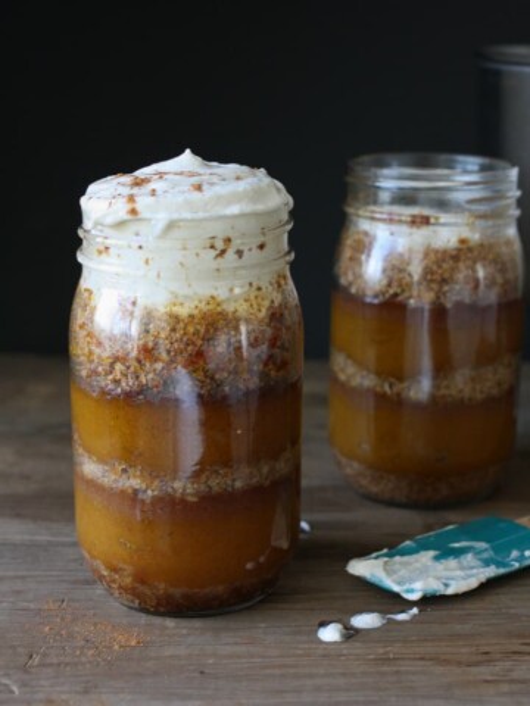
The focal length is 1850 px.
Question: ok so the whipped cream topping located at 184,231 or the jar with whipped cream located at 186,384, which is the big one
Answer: jar with whipped cream

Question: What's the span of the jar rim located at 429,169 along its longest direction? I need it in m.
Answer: 0.07

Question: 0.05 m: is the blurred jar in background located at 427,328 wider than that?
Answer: yep

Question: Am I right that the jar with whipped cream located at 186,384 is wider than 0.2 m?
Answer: nope

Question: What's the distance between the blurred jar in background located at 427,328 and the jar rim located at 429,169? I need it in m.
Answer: 0.08

